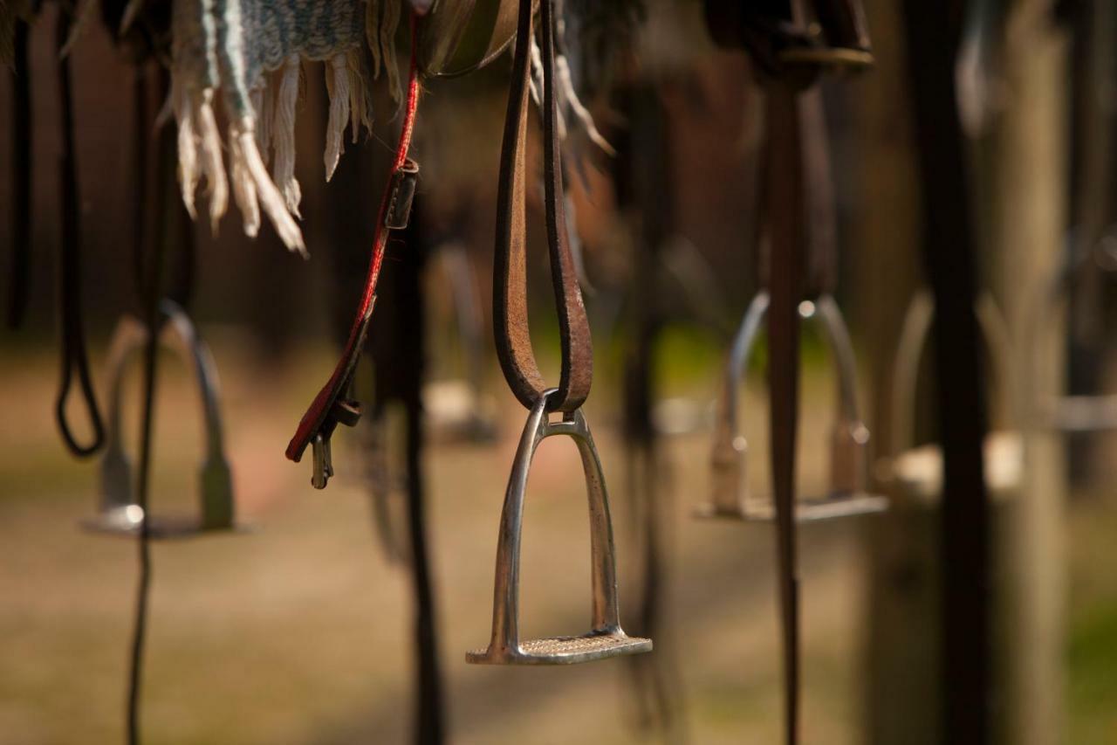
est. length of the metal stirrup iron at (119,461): 16cm
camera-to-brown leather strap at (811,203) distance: 132cm
